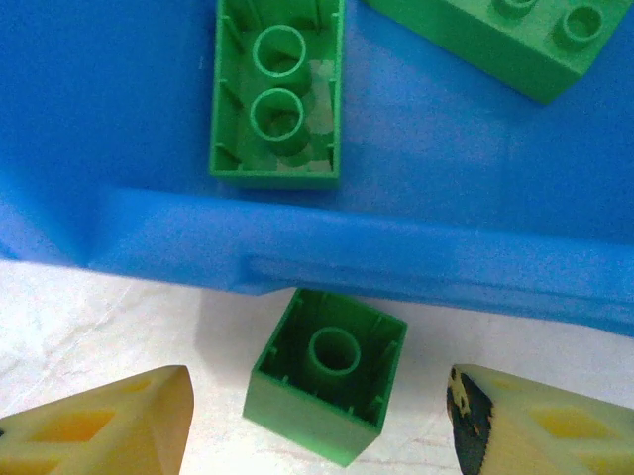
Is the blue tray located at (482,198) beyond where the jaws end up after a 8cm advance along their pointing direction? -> No.
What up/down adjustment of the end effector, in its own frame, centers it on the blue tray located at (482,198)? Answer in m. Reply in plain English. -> In the gripper frame, the vertical correction needed to align with the blue tray located at (482,198) is 0.034m up.
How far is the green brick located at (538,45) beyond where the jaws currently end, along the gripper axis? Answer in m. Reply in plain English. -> The remaining forward travel before the fingers are even with the green brick located at (538,45) is 0.036m.
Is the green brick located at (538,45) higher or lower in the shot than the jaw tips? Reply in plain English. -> The green brick located at (538,45) is higher in the shot.
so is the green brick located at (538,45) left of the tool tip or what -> No.
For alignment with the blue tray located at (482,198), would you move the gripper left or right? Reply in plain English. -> To reach the blue tray located at (482,198), the hand has to go right.
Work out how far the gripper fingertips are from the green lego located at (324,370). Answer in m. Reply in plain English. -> The green lego located at (324,370) lies roughly 0.004m from the fingertips.
